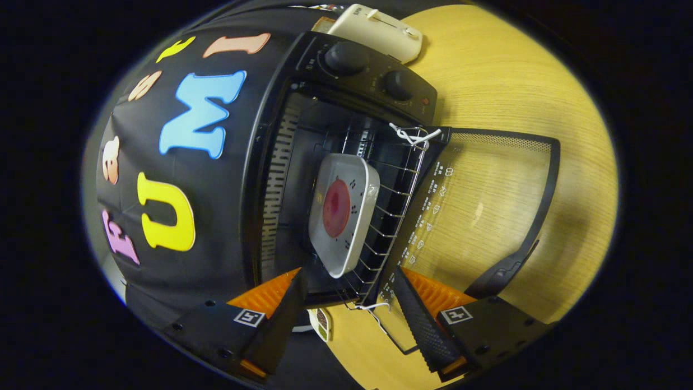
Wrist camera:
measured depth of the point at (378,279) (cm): 19.6
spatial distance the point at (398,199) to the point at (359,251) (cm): 7.1
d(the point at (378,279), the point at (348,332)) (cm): 25.2
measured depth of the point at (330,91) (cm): 12.4
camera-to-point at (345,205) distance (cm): 19.4
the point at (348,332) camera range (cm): 29.5
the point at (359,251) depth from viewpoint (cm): 17.3
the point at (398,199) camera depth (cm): 18.0
